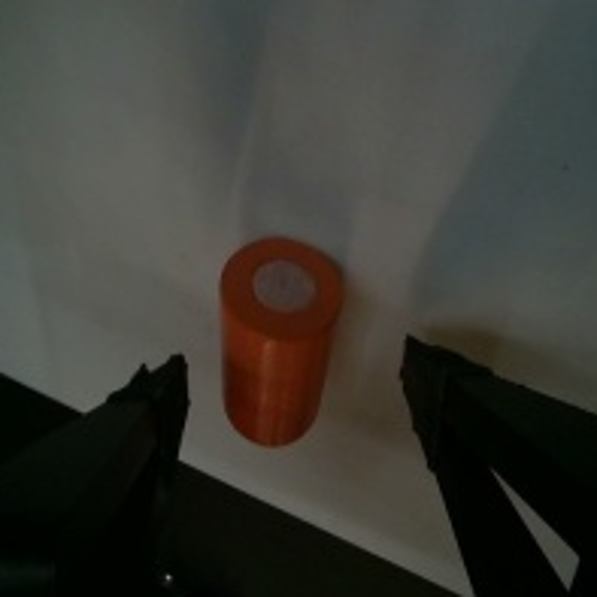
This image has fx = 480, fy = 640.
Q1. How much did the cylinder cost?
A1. I can't tell what the cylinder cost from a photo.

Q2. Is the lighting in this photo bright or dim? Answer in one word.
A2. Dim

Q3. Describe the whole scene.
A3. An orange cylinder with a pale round spot on its top stands on a whitish surface. Two dark gripper fingers reach in from the lower left and lower right, on either side of it. A darker area shows beyond the edge of the pale surface at the bottom.

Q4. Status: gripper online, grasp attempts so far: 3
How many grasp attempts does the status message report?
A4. The status message reports 3 grasp attempts so far.

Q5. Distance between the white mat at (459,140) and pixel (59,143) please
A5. about 14.1 centimeters

